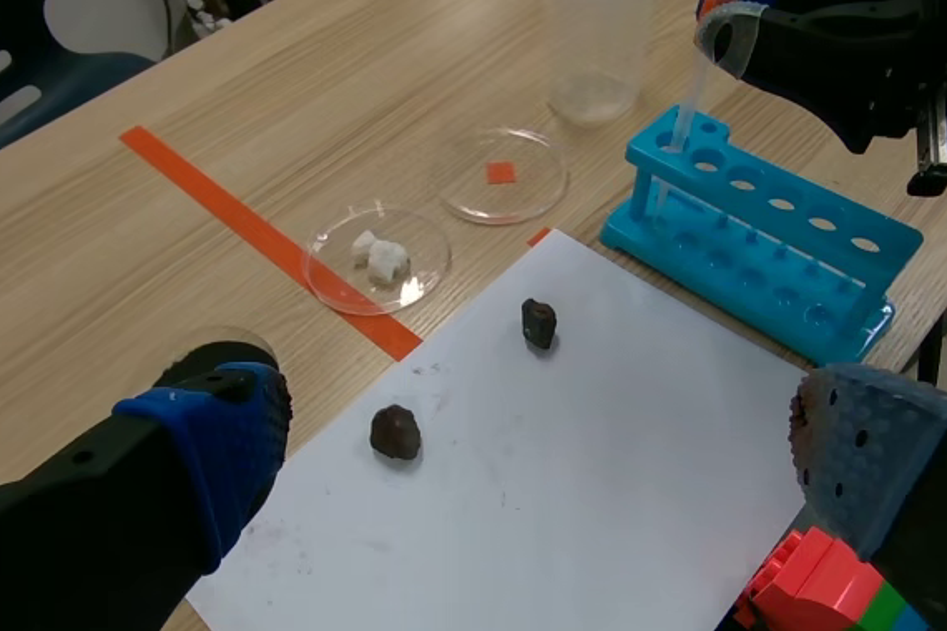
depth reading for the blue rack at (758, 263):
36.9 centimeters.
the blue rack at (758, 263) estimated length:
16.0 centimeters.
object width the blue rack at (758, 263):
7.6 centimeters.
